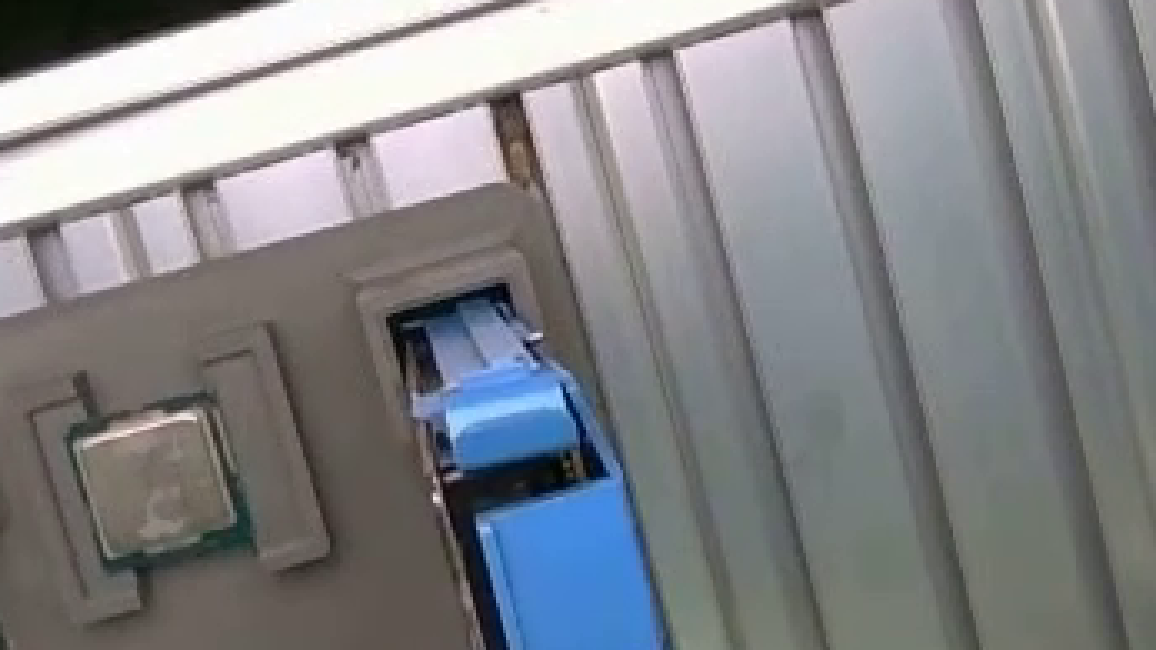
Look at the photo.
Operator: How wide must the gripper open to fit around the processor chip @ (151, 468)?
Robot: 1.4 inches
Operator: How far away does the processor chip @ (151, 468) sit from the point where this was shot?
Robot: 12.3 inches
